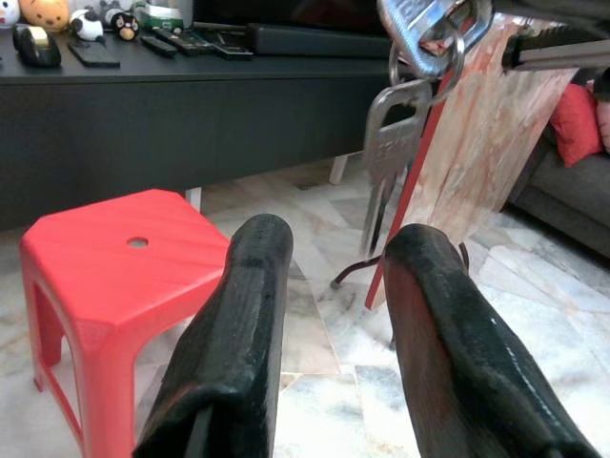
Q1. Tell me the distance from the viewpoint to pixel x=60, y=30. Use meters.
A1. 0.951m

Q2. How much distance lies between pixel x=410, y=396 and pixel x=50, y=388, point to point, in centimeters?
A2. 91.1cm

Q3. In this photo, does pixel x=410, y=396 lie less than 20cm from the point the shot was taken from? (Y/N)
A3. Y

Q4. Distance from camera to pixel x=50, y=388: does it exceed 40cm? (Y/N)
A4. Y

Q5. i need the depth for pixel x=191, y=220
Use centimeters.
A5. 67.8cm

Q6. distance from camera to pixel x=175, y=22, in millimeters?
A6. 1162mm

